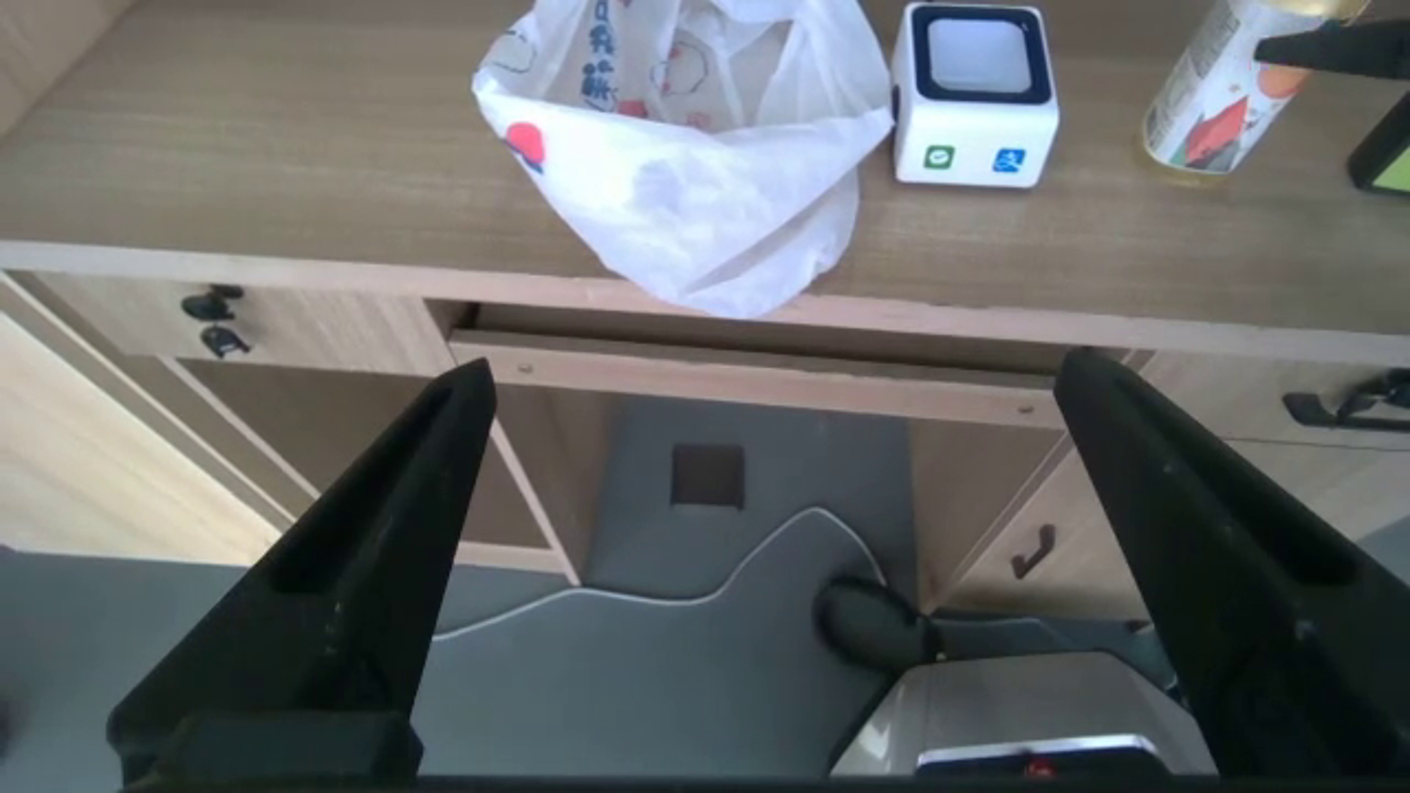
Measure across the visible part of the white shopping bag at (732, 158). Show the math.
Physical span ~ 20.5 cm
Endpoints: (521, 158), (860, 158)
Apparent span = 860 - 521 = 339 px
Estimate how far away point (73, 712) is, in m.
1.009
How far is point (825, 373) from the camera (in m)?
0.542
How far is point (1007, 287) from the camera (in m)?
0.454
